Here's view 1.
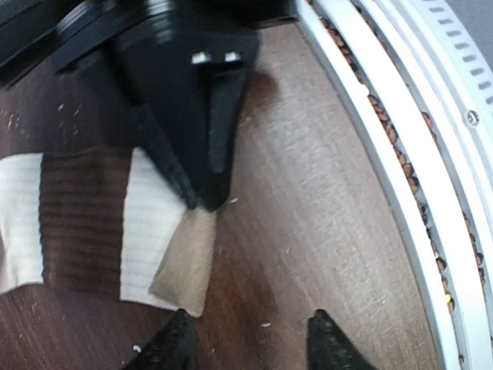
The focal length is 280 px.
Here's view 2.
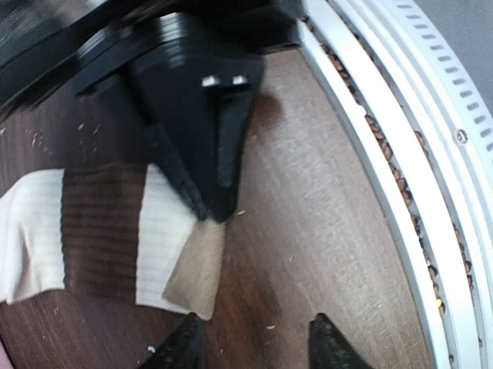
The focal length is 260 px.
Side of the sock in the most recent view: left.
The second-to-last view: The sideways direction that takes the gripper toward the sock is left.
